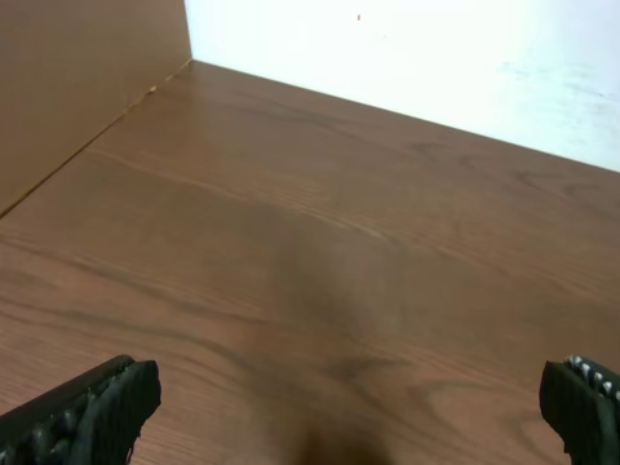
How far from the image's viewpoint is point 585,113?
0.728 metres

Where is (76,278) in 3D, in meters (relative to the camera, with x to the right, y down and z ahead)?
(-0.289, 0.057, 0.554)

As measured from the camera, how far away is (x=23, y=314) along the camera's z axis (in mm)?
518

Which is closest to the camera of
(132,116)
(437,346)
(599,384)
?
(599,384)

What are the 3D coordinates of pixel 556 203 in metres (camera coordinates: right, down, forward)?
(0.440, -0.052, 0.707)

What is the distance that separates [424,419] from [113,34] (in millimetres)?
727

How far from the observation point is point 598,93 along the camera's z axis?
699 mm

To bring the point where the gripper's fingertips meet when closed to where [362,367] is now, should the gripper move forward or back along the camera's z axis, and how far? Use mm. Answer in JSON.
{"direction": "forward", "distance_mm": 396}

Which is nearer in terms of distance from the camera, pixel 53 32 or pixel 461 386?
pixel 461 386

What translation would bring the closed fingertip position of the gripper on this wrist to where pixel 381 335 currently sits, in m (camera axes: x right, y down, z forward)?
(0.082, 0.095, 0.425)

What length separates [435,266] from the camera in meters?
0.599

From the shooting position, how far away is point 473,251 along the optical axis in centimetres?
62.2

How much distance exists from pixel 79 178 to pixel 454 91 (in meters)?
0.666

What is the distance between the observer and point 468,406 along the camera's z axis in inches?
18.29

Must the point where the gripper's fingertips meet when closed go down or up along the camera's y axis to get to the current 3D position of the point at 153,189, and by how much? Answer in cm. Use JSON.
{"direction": "up", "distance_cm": 10.0}

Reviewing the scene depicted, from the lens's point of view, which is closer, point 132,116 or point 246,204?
point 246,204

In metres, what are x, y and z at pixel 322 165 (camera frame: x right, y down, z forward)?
(0.023, -0.116, 0.735)

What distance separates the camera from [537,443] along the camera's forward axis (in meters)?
0.439

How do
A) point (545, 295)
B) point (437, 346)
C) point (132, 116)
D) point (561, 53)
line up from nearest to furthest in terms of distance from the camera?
point (437, 346) < point (545, 295) < point (561, 53) < point (132, 116)

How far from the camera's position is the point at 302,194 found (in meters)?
0.684

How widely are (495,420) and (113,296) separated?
0.477 metres

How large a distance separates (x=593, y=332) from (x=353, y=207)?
1.275 ft

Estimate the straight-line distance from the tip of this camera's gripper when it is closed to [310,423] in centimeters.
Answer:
39.1

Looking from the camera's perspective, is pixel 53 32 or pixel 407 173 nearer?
pixel 53 32

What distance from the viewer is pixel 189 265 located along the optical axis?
0.577 m

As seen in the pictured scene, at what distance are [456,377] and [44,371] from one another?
0.458 meters

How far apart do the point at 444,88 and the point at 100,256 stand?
655 mm
